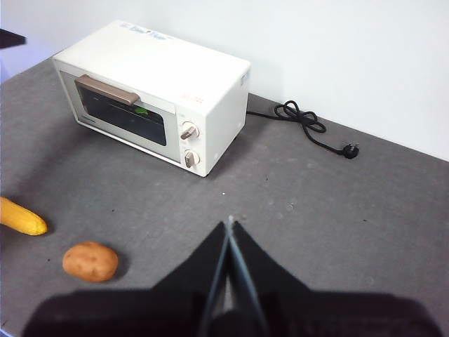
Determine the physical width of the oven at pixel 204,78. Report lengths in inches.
10.5 in

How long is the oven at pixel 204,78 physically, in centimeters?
42.3 cm

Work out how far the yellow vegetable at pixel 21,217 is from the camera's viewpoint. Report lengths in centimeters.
58.2 cm

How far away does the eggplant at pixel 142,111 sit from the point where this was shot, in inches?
25.1 in

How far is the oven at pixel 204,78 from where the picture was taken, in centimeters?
63.1 cm

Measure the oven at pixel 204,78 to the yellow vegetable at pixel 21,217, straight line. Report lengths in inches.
16.9 in

